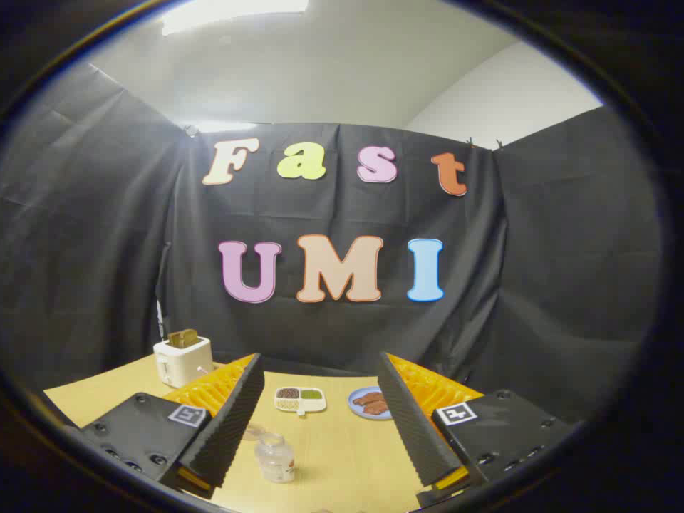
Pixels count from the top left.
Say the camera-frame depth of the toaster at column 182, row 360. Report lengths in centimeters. 51.5
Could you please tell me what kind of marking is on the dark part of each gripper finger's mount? Each one has a square black-and-white marker on it.
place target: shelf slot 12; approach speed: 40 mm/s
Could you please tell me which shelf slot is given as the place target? The place target is shelf slot 12.
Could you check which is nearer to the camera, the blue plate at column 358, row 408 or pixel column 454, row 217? blue plate at column 358, row 408
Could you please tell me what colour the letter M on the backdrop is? The letter M is a peach-orange colour.
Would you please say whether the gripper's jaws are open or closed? The gripper's jaws are open.
